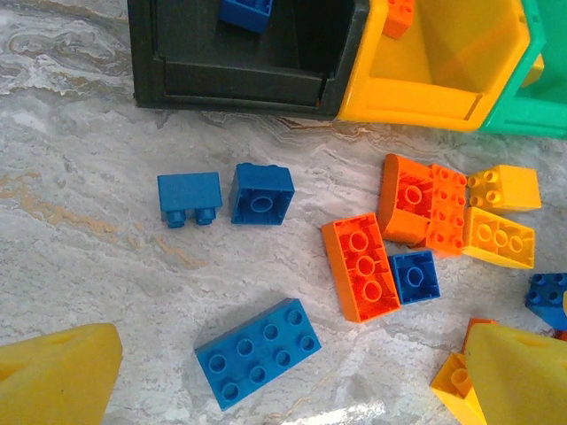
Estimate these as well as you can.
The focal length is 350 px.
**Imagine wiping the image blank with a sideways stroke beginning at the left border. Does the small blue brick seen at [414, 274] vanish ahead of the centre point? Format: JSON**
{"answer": "no"}

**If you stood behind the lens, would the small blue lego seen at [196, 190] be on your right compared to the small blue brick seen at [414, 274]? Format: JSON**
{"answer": "no"}

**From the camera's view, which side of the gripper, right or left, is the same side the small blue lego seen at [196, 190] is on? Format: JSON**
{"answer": "left"}

